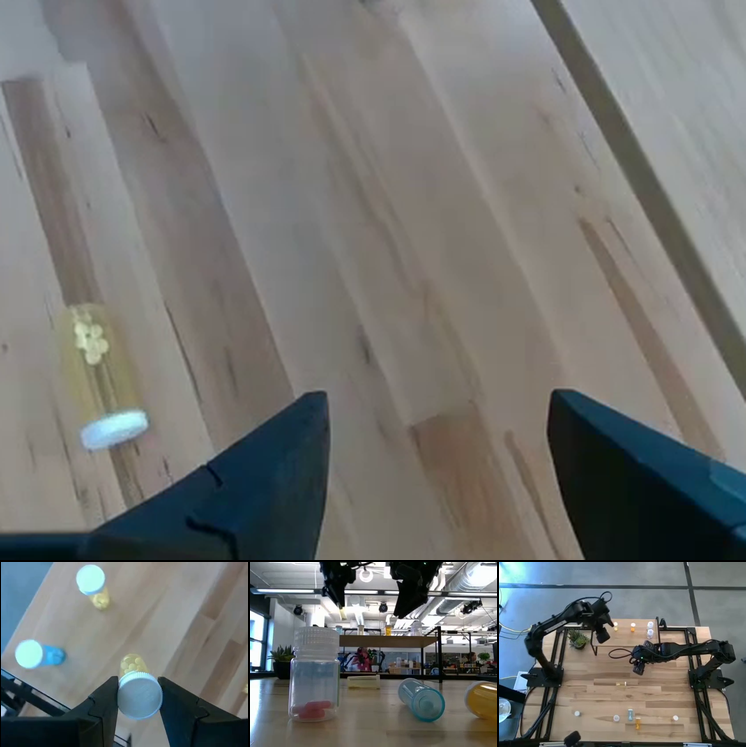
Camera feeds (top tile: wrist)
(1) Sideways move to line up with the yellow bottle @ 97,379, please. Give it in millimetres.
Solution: Left by 152 mm
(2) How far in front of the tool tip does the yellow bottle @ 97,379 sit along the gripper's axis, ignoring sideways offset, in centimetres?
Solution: 14.6 cm
